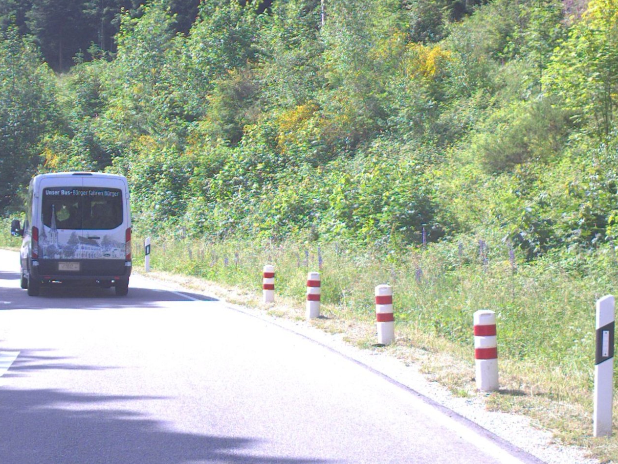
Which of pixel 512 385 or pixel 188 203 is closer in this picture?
pixel 512 385

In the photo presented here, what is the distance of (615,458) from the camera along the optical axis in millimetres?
10947

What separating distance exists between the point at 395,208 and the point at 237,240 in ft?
52.7

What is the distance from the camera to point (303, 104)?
61.3 metres

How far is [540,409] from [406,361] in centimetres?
484

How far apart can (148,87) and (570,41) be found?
2948cm

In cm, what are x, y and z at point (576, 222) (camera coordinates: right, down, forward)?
(466, -17, 2937)

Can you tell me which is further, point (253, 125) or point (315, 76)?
point (253, 125)

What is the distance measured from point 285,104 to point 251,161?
5.49 meters

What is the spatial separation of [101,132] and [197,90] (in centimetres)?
821

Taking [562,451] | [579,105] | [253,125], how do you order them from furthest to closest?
[253,125], [579,105], [562,451]

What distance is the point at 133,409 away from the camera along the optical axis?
45.3ft

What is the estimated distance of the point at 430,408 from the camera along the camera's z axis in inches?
549

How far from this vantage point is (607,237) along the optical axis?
979 inches

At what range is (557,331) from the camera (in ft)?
62.3

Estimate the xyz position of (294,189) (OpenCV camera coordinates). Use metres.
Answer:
(-0.46, -1.31, 52.18)

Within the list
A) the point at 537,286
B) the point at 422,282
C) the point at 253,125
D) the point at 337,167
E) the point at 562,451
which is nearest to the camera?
the point at 562,451

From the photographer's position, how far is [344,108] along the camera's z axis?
56.4 m

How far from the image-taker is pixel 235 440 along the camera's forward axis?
11.9 metres

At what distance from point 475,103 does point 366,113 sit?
389 centimetres

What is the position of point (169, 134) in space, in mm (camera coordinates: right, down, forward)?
(-5896, -4066, 70564)

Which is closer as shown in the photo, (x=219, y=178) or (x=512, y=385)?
(x=512, y=385)

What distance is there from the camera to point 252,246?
4643 cm
